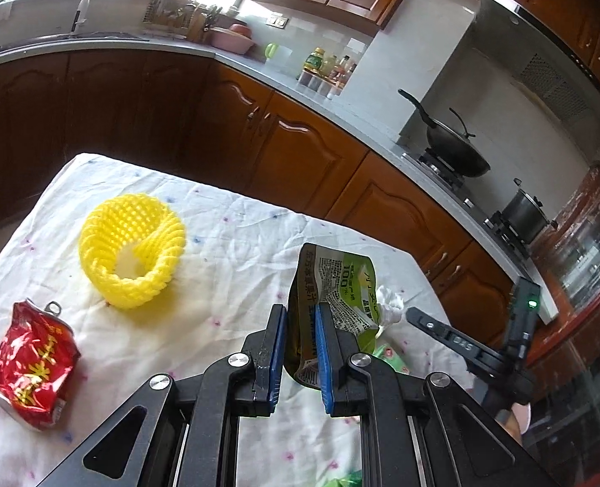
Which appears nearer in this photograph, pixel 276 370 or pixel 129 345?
pixel 276 370

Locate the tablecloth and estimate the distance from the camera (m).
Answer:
(225, 237), 0.311 m

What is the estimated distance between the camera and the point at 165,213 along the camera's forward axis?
0.218 meters

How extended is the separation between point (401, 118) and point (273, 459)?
3.784ft

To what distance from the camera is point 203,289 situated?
9.66 inches

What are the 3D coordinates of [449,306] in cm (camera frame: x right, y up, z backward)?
(54.1, -22.5, -81.2)

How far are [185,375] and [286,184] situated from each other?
899 millimetres

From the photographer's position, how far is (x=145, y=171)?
323 mm

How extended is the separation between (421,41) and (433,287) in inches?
40.04

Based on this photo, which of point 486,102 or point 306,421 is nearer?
point 306,421

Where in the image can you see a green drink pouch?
(335, 300)

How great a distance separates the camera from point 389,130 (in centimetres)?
99.9

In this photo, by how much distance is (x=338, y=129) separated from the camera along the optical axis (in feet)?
2.706

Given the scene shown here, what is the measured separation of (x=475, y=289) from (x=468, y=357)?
738 mm

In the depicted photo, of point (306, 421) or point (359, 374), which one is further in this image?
point (306, 421)

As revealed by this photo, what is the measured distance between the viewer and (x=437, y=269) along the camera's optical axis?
0.799m

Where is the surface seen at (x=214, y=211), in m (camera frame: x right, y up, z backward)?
(-0.114, 0.043, -0.336)

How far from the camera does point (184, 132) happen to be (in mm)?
1154

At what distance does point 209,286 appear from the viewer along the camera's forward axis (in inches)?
9.91

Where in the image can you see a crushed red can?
(31, 372)
